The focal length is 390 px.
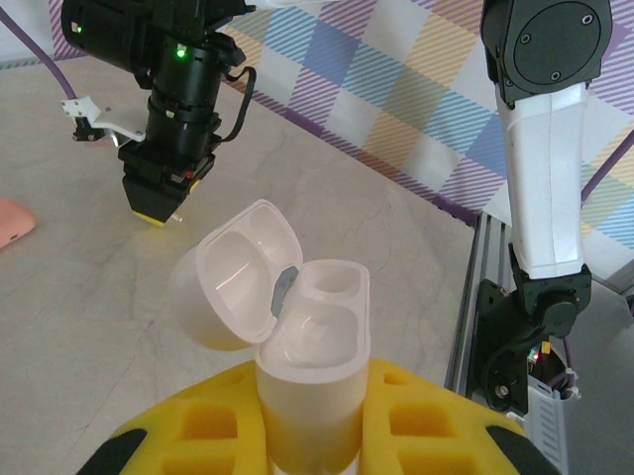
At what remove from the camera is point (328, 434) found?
66 mm

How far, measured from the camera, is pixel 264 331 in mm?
73

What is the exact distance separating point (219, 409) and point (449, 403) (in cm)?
4.0

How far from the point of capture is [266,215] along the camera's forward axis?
9.9 cm

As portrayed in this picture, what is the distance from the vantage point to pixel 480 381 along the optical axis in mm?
439

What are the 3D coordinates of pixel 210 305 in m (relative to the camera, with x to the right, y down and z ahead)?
(-0.016, 0.011, 0.063)

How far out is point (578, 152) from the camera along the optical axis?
31.4 centimetres

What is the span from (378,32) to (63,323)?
25.03 inches

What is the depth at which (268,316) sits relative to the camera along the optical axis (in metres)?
0.077

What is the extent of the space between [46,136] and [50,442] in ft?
1.214

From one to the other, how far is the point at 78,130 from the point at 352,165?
437 millimetres

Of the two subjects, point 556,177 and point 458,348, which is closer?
point 556,177

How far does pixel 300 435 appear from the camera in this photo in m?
0.066

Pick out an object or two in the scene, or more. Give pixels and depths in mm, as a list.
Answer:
- white charging case (312, 386): 61 mm

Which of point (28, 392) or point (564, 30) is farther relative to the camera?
point (28, 392)

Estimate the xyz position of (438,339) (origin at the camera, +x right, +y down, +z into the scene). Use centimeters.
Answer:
(15.2, 12.1, 46.3)

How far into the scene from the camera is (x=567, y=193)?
33.6cm

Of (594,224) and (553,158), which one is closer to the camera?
(553,158)
